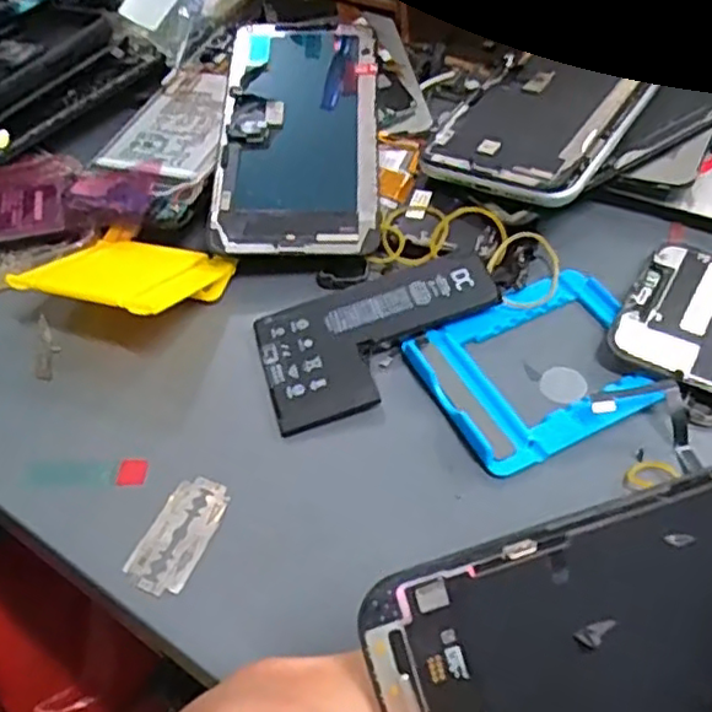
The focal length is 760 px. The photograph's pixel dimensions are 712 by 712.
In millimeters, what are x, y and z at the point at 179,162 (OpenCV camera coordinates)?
(-81, -89, 349)

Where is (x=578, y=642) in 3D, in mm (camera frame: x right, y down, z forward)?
(47, 60, 159)

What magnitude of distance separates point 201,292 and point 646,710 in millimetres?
223

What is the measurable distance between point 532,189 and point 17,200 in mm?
242

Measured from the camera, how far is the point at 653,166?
32.6 centimetres

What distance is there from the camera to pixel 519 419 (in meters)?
0.27

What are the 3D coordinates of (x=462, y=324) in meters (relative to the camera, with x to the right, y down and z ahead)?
(0.042, -0.012, 0.298)

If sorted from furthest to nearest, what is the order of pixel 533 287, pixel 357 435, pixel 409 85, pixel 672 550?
pixel 409 85 → pixel 533 287 → pixel 357 435 → pixel 672 550

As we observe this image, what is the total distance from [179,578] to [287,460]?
0.05m

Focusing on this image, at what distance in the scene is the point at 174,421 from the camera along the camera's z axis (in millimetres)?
286

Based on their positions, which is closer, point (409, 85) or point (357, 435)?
point (357, 435)

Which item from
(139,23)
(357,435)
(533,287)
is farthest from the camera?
(139,23)

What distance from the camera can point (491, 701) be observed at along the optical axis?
15.9cm

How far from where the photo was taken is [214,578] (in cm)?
24.2

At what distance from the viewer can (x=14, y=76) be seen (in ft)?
1.28

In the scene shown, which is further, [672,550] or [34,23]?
[34,23]

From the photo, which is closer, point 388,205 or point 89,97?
point 388,205

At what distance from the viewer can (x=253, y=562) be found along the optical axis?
0.24 metres

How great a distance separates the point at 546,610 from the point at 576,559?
1.2cm

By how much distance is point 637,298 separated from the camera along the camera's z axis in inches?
11.56

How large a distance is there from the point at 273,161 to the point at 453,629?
9.70 inches

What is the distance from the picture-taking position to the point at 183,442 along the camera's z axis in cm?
27.8

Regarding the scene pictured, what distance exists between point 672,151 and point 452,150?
0.10 metres
